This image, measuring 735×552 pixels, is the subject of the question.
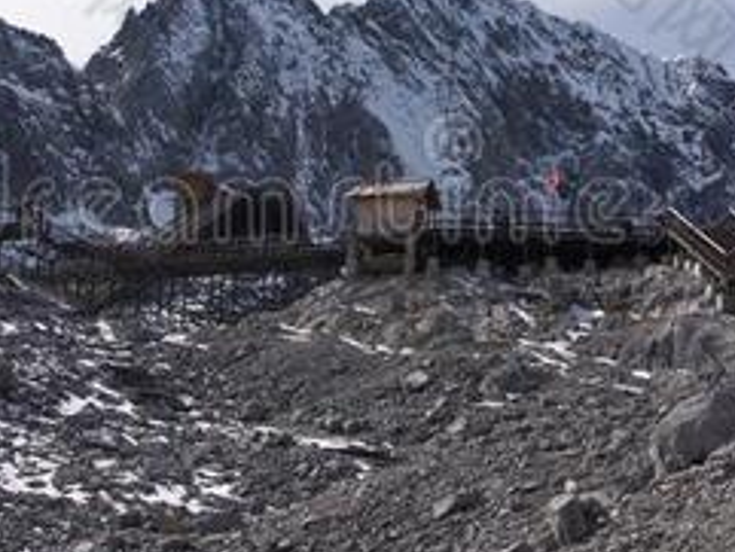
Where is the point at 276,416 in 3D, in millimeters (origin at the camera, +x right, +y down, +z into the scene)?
(-1975, 3007, 32900)

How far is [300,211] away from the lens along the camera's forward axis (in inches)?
2315

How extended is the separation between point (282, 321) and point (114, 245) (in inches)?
427

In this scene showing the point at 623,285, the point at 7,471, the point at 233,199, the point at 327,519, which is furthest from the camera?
the point at 233,199

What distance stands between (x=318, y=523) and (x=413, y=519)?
1.40 metres

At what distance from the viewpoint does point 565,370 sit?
35.5 m

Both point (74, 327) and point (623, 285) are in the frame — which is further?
point (623, 285)

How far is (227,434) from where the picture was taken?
3067cm

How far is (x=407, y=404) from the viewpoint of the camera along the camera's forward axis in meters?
32.6

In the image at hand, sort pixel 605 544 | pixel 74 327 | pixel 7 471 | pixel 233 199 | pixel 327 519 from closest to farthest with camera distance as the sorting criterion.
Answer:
pixel 605 544
pixel 327 519
pixel 7 471
pixel 74 327
pixel 233 199

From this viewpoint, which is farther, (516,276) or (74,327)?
(516,276)

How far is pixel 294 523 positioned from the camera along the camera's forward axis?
72.6 feet

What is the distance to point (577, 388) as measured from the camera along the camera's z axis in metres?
33.0

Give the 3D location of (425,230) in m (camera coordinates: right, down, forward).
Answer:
(1.83, -1.46, 48.34)

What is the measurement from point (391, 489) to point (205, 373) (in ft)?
45.3

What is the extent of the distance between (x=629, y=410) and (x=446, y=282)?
636 inches

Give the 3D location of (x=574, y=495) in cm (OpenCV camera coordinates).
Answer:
(250, 264, 1866)

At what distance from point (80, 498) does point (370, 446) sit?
632cm

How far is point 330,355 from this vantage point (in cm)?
3682

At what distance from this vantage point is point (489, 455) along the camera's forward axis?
25521 millimetres

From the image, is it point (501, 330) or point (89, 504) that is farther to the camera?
point (501, 330)

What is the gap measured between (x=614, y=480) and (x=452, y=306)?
21448 mm

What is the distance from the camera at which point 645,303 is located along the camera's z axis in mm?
43767
